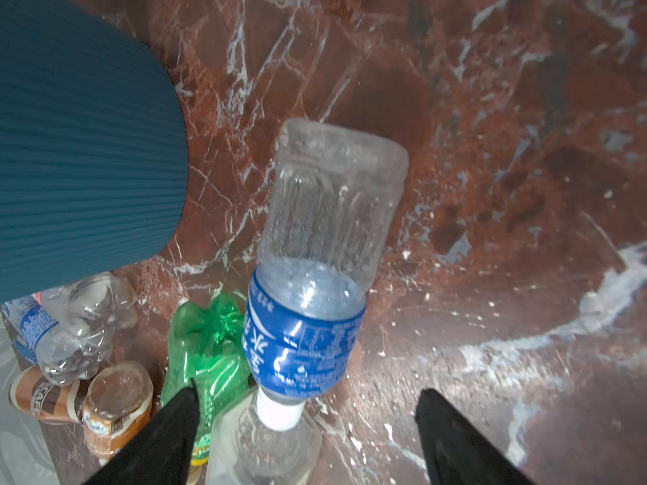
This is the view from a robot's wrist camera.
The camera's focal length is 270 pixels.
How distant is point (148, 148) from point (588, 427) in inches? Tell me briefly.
Estimated: 11.5 inches.
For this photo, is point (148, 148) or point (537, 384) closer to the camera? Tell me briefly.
Point (537, 384), I think.
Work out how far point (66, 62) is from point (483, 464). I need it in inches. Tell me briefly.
Straight line: 9.6 inches.
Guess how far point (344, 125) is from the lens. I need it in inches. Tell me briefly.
Roughly 6.5 inches.
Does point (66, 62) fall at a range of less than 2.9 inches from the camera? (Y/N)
N
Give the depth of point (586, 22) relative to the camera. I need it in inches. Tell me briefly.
Around 4.7 inches.
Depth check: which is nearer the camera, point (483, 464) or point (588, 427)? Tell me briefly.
It's point (483, 464).
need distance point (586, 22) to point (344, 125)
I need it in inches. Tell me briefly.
Just about 4.1 inches.
